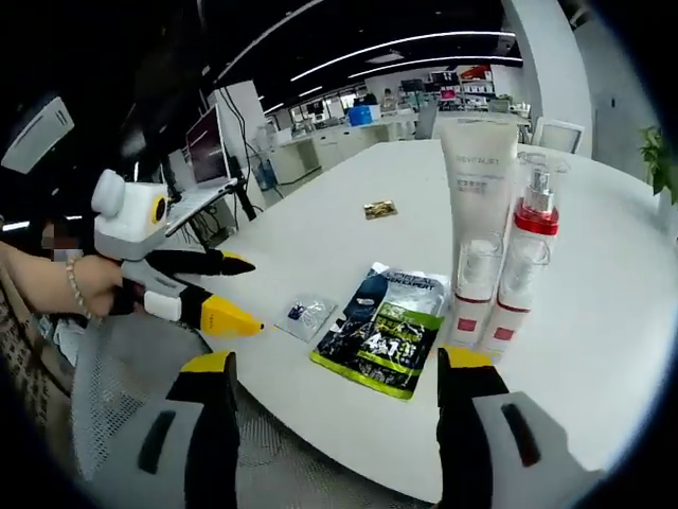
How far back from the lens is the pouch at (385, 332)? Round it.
9 in.

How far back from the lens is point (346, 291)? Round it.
12 in.

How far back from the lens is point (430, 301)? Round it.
9 in.

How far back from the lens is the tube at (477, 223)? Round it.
6 in.

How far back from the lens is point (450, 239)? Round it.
12 in.

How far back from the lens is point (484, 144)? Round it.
4 in.

